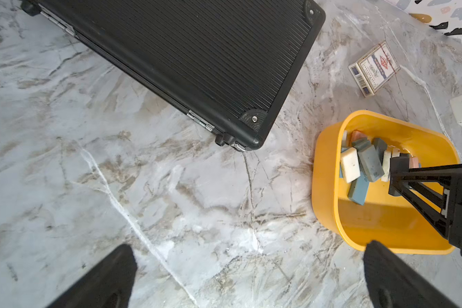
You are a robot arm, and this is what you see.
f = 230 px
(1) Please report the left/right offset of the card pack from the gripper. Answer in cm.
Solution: Right by 20.9 centimeters
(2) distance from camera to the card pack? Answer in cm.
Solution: 38.8 centimeters
